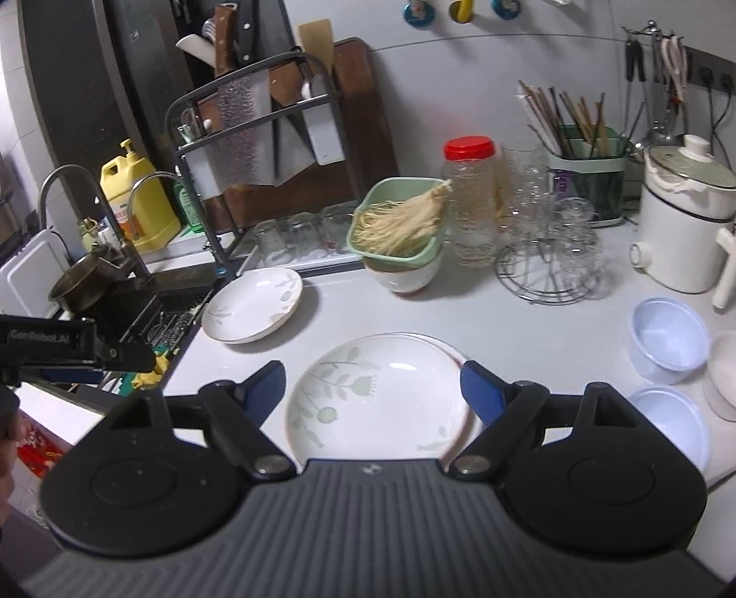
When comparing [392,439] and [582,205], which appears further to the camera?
[582,205]

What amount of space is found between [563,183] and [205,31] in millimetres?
616

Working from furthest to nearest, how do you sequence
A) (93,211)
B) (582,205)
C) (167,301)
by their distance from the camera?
(93,211) > (167,301) > (582,205)

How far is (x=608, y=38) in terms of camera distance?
0.402 m

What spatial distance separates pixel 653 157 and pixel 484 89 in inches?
12.63

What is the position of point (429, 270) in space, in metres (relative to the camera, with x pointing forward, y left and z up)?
(0.460, -0.077, 0.015)

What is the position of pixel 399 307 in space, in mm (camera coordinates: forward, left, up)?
(494, -38, -37)

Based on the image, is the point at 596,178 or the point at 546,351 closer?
the point at 546,351

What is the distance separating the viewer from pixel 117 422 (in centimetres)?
6.0

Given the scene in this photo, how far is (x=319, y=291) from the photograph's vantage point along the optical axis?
0.571 meters

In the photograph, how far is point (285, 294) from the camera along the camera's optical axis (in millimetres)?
571

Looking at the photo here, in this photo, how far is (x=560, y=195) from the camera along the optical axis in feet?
1.508

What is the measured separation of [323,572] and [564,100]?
634 millimetres

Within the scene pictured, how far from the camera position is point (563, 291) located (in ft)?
1.386

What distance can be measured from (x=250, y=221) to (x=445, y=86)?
1.516ft

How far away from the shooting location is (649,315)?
12.85 inches

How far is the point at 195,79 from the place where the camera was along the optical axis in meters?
0.676

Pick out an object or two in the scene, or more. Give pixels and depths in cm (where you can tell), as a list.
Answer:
- stacked plates [382,396]: 36.3 cm
- white bowl [725,373]
